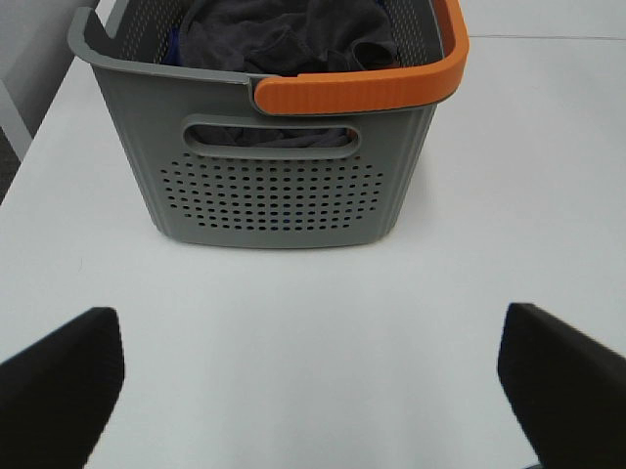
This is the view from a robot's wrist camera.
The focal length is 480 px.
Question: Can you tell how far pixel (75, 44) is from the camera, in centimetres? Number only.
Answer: 29.6

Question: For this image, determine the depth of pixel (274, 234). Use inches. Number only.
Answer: 16.3

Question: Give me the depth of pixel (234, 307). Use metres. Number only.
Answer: 0.400

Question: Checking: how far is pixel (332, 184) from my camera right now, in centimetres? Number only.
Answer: 36.6

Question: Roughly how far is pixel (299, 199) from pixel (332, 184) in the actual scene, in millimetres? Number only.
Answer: 30

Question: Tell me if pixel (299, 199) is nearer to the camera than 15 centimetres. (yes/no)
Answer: no

